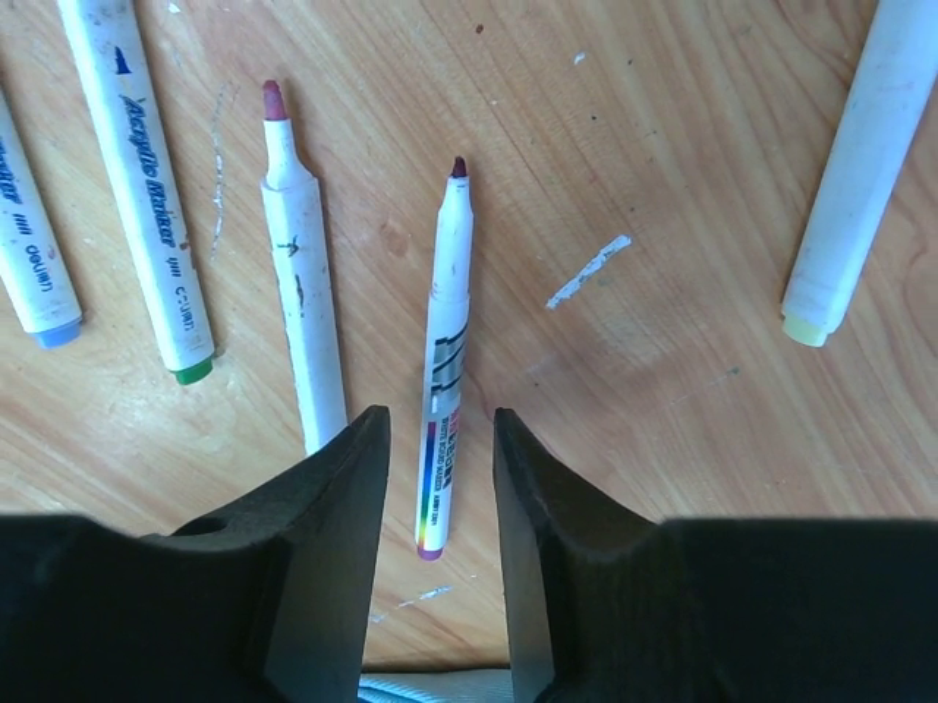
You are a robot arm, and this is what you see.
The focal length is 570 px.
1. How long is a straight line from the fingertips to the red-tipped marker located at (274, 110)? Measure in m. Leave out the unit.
0.082
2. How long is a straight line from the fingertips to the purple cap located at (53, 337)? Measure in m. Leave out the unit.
0.104
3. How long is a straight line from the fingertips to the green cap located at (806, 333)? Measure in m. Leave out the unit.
0.092
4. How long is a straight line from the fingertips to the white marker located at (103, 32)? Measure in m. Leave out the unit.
0.109
